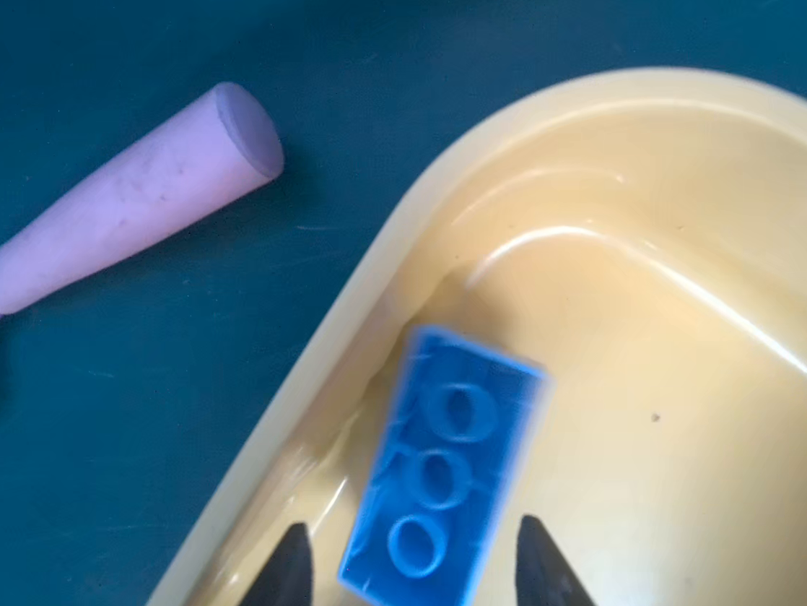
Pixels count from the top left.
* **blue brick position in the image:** x=439, y=477
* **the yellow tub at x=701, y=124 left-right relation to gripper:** right
